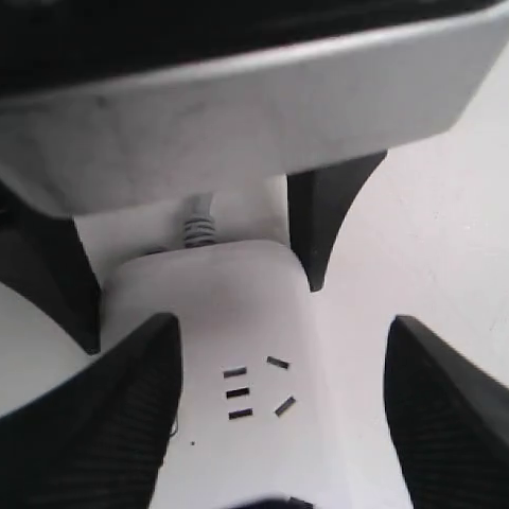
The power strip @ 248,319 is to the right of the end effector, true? Nope.
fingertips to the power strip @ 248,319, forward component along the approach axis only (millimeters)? 52 mm or so.
